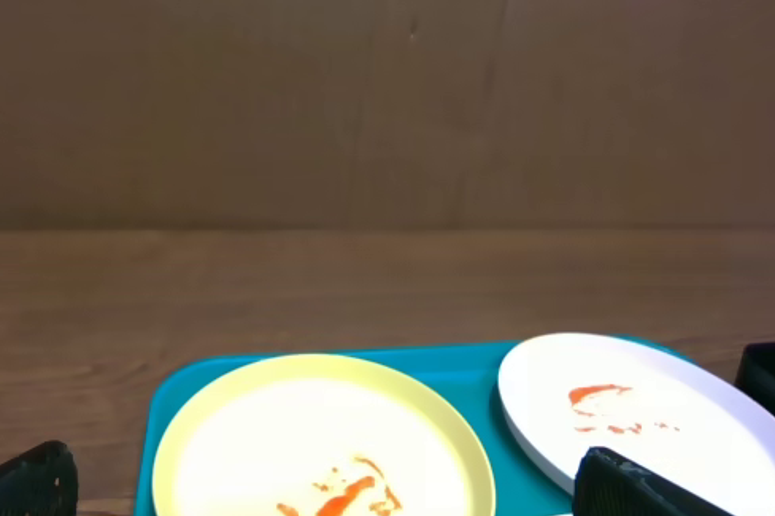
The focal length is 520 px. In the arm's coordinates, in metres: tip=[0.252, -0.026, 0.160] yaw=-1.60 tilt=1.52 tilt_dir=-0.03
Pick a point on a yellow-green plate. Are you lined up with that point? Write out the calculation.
Yellow-green plate: pixel (323, 461)
Spot straight below the gripper: below the picture
Offset right in the picture ≈ 0.012 m
Offset up in the picture ≈ 0.152 m
Picture right, in the arm's axes = (cos(yaw), sin(yaw)) = (cos(-1.60), sin(-1.60)) = (-0.029, -1.000)
Picture up, in the arm's axes = (-sin(yaw), cos(yaw)) = (1.000, -0.029)
Move = offset right * picture right + offset up * picture up = 0.012 * (-0.029, -1.000) + 0.152 * (1.000, -0.029) = (0.152, -0.016) m
Target = tip + move = (0.252, -0.026) + (0.152, -0.016) = (0.404, -0.042) m
Distance to move = sqrt(0.152^2 + (-0.016)^2) = 0.153 m
Lined up (within 0.02 m)? 0.153 >= 0.02, so no
